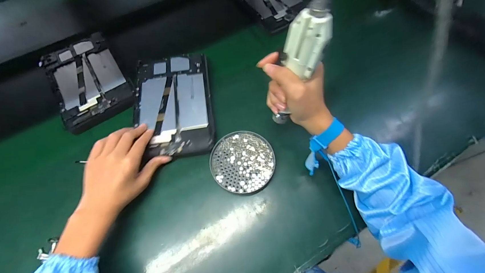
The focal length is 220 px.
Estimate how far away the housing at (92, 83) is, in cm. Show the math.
Edge pixels: (71, 44), (104, 121)
Real span ≈ 19.2 cm
Span in pixels = √((104 - 71)² + (121 - 44)²) = 84 px
Depth = focal length · real span / span in pixels = 220 · 19.2 / 84 = 50.3 cm
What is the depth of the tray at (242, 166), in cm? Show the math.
Edge pixels: (209, 162), (275, 162)
Real span ≈ 12.0 cm
Span in pixels = 275 - 209 = 66 px
Depth = focal length · real span / span in pixels = 220 · 12.0 / 66 = 40.0 cm
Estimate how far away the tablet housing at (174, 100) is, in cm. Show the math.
Edge pixels: (177, 56), (177, 157)
Real span ≈ 20.5 cm
Span in pixels = 157 - 56 = 101 px
Depth = focal length · real span / span in pixels = 220 · 20.5 / 101 = 44.7 cm
